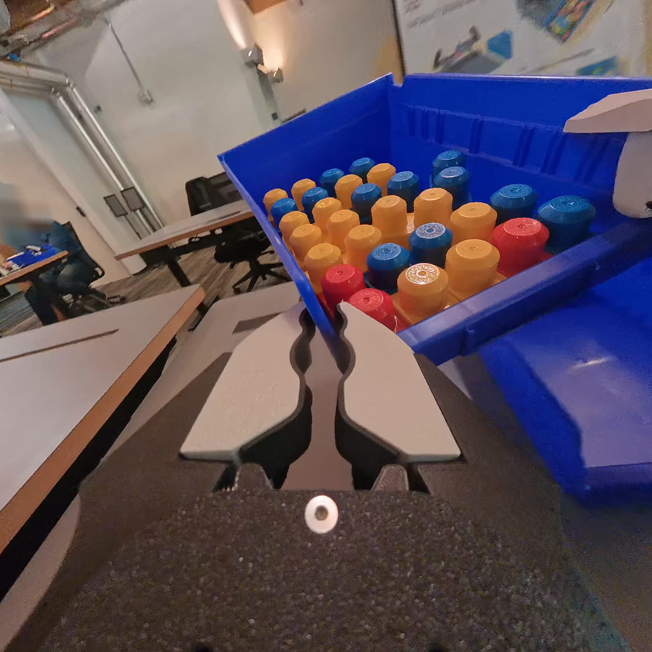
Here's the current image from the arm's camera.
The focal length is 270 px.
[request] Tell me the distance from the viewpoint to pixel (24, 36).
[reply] Roughly 3.04 m.
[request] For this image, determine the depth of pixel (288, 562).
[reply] Close to 0.04 m.
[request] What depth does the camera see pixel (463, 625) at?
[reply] Around 0.04 m.
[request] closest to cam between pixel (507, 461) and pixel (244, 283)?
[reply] Looks like pixel (507, 461).
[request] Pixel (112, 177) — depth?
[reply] The camera is 4.17 m from pixel (112, 177).
